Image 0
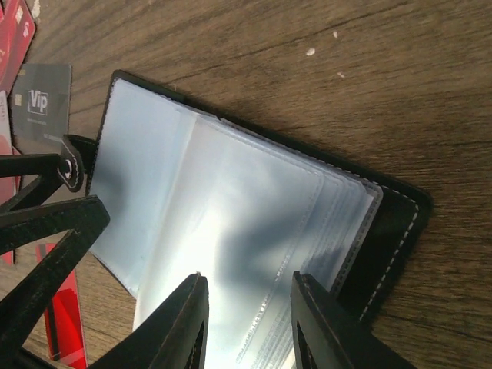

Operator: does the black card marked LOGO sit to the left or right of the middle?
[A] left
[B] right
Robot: [A] left
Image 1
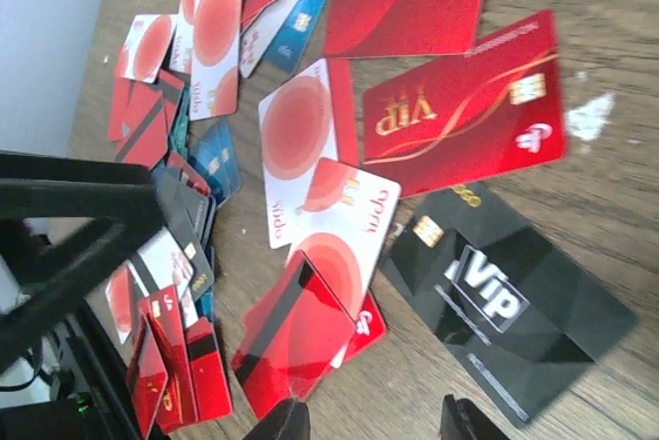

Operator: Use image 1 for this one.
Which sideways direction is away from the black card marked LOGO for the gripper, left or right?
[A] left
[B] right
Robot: [A] left
